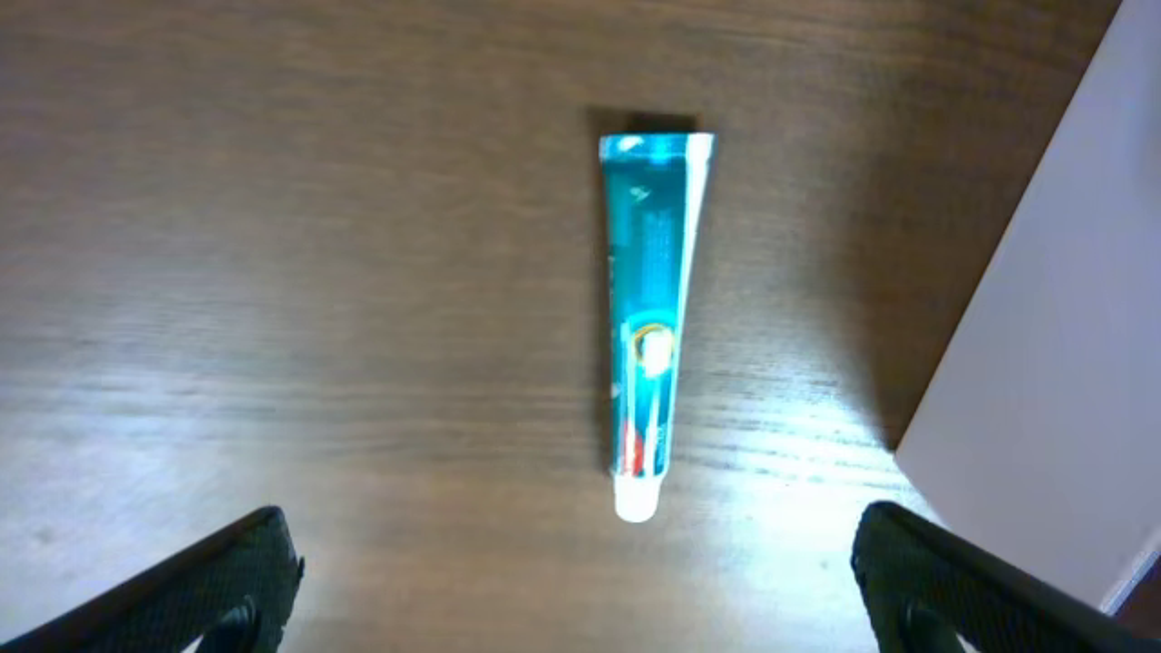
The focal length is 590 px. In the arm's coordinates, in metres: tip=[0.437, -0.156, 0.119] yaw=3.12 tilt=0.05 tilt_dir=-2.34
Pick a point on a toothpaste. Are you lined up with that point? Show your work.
Toothpaste: at (648, 311)
Where the gripper would land: (568, 278)
Gap right in the picture ≈ 0.026 m
Gap up in the picture ≈ -0.005 m
Picture right, in the arm's axes = (cos(yaw), sin(yaw)) = (cos(3.12), sin(3.12)) = (-1.000, 0.022)
Picture up, in the arm's axes = (-sin(yaw), cos(yaw)) = (-0.022, -1.000)
Move = gap right × picture right + gap up × picture up = 0.026 × (-1.000, 0.022) + (-0.005) × (-0.022, -1.000) = (-0.026, 0.006) m
New position = tip + move = (0.437, -0.156) + (-0.026, 0.006) = (0.411, -0.150) m
Distance to move = √((-0.026)² + 0.006²) = 0.027 m
Lined up (within 0.02 m)? 0.027 ≥ 0.02, so no
